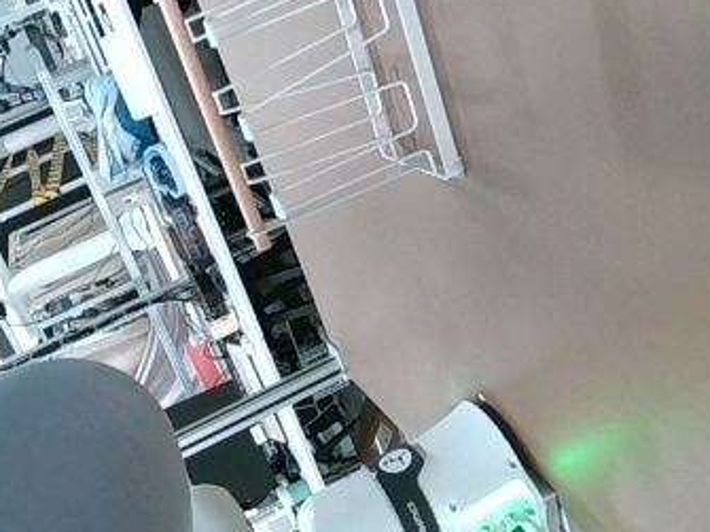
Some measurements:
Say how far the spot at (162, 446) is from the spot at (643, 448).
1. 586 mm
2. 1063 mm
1

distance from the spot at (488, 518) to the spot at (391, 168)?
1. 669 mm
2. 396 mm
2

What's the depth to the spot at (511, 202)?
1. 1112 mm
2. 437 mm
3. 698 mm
3

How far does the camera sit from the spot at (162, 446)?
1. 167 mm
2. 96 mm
1

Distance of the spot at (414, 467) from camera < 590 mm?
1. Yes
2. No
2

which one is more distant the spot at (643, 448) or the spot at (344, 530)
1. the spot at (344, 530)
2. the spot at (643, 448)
1

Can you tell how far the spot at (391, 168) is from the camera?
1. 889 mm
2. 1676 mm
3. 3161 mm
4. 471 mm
1

